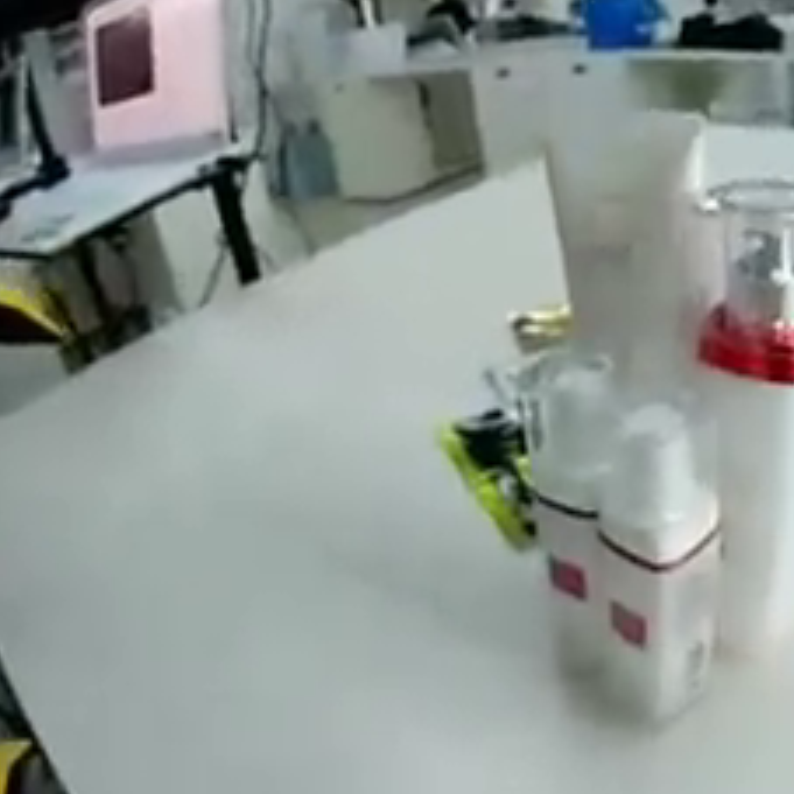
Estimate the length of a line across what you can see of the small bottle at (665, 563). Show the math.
Actual span ≈ 3.3 cm
Endpoints: (603, 563), (715, 563)
Span in pixels = 715 - 603 = 112 px
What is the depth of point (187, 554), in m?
0.374
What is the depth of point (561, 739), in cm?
24.5
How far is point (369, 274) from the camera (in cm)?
71.1
